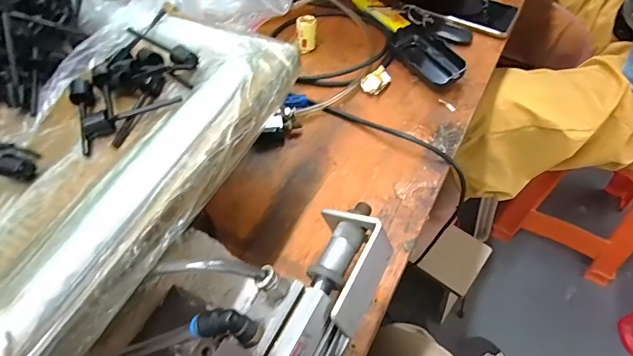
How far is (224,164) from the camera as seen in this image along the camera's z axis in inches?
10.98

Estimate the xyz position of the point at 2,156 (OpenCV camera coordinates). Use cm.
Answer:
(-18.8, -1.3, 26.5)

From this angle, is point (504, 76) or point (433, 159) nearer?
point (433, 159)

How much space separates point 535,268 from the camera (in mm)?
1032

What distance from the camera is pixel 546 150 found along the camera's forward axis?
0.60 metres

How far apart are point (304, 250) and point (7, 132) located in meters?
0.23

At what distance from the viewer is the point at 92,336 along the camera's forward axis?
0.722 feet

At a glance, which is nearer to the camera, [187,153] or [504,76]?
[187,153]

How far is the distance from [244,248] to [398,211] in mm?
151

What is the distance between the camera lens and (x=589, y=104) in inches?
22.17

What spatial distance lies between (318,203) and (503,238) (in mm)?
863

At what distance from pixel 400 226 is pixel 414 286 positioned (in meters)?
0.69

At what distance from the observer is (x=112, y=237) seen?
0.23 metres

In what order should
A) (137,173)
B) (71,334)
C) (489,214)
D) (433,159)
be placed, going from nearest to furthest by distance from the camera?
1. (71,334)
2. (137,173)
3. (433,159)
4. (489,214)

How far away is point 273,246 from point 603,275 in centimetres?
101.3

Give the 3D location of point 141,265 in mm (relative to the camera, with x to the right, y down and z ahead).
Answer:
(-97, 50, 238)

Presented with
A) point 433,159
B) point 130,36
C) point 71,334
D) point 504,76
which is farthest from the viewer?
point 504,76

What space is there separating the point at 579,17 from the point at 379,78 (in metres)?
0.65

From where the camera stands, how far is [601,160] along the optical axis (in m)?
0.61

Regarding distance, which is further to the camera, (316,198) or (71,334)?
(316,198)

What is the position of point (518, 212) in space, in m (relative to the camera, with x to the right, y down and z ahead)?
(0.543, 0.093, 1.016)

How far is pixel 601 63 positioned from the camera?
60.6cm

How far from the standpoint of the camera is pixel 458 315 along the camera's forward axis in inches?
39.63
